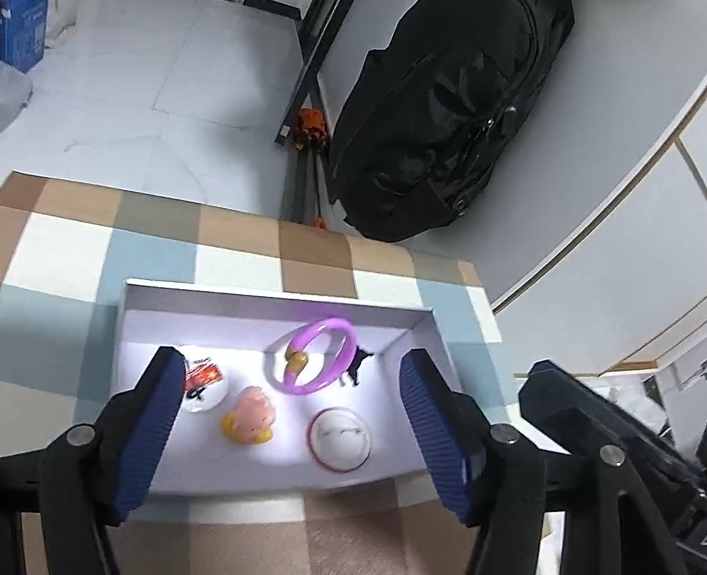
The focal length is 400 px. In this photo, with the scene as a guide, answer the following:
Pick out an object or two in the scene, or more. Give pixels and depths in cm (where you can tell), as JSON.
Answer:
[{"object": "black bag", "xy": [453, 95], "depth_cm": 41.1}, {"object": "pink figurine", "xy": [251, 414], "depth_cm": 19.7}, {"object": "purple bangle", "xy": [321, 353]}, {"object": "shallow white box", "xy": [143, 295], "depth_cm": 16.9}]

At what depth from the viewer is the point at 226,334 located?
0.214 m

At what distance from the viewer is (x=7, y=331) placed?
0.160m

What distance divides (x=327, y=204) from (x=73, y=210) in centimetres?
81.6

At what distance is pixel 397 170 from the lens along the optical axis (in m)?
0.504

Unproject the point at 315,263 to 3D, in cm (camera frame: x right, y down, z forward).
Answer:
(-3.0, -1.9, 31.1)

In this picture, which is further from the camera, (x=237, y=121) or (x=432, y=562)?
(x=237, y=121)

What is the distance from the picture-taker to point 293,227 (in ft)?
1.055

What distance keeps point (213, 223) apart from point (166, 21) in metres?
1.664

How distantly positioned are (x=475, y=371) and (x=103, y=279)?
0.962 ft

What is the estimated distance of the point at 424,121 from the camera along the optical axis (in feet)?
1.456

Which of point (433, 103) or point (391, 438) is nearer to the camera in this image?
point (391, 438)

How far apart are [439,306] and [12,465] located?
32.9 cm

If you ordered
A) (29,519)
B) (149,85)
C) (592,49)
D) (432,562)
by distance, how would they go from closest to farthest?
(29,519) → (432,562) → (592,49) → (149,85)

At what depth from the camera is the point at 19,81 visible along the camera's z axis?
647 mm

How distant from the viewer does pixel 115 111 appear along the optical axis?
871mm

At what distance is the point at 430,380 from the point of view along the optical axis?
0.101m

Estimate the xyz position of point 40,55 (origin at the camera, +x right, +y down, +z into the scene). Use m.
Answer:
(-0.970, -0.739, 0.802)
